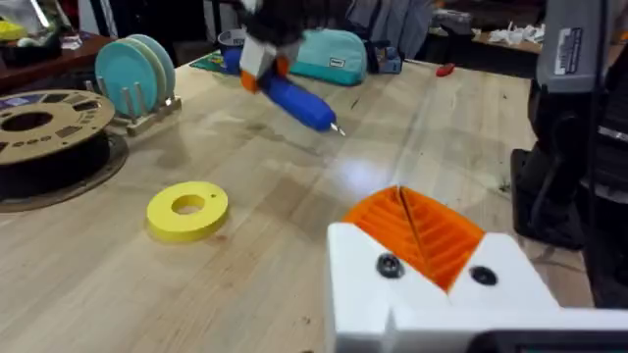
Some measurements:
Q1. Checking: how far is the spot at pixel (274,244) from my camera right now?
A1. I'd estimate 381 mm.

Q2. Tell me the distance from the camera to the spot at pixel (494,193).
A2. Close to 471 mm.

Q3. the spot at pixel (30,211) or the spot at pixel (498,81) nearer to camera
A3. The spot at pixel (30,211), it seems.

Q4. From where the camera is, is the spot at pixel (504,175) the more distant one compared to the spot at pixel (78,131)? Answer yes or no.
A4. yes

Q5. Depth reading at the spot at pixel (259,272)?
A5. Roughly 351 mm.

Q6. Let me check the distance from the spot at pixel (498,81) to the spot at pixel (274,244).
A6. Just about 709 mm.

